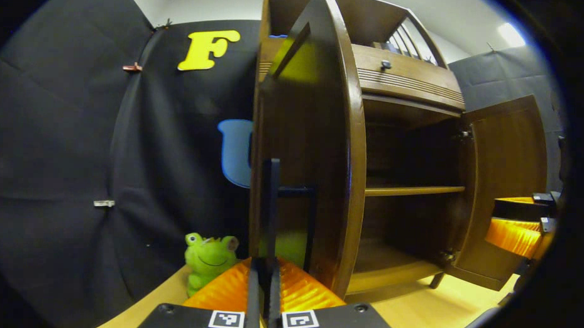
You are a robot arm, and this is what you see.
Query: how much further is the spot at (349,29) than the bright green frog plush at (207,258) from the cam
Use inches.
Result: 13 inches
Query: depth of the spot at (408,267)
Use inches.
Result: 18 inches
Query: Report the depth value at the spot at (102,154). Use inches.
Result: 21 inches
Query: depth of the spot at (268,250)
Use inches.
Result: 4 inches
